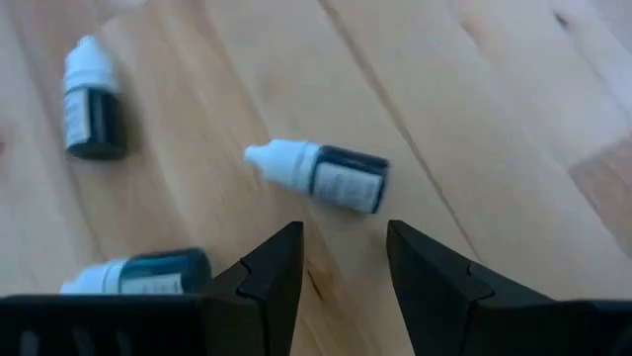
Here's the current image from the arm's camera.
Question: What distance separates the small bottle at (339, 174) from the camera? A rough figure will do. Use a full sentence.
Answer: In camera coordinates, the small bottle at (339, 174) has a depth of 4in.

